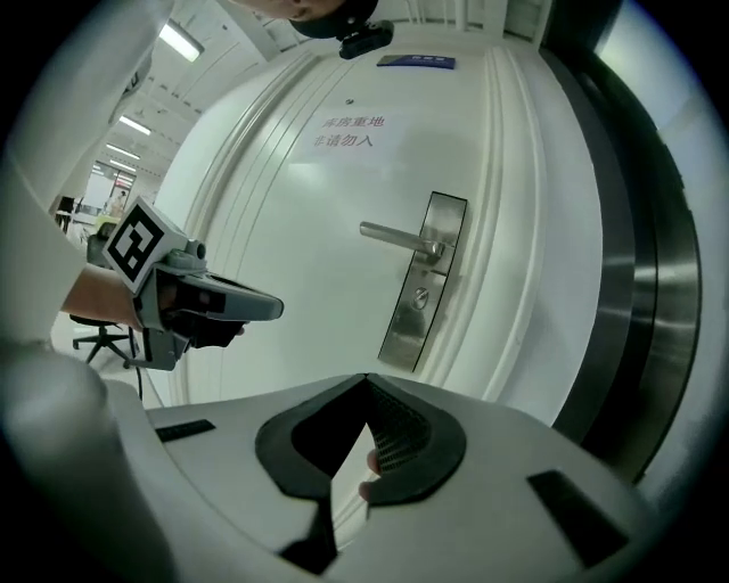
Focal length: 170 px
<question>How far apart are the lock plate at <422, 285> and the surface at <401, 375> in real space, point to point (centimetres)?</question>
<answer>15.4 centimetres.</answer>
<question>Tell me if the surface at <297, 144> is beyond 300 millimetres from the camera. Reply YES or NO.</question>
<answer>YES.</answer>
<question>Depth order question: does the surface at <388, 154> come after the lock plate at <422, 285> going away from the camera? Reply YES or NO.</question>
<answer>YES.</answer>
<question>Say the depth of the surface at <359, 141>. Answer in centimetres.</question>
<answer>34.0 centimetres.</answer>
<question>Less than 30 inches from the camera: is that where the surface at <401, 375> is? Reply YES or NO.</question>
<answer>YES.</answer>
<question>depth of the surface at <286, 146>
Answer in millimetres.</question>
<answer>405 millimetres.</answer>
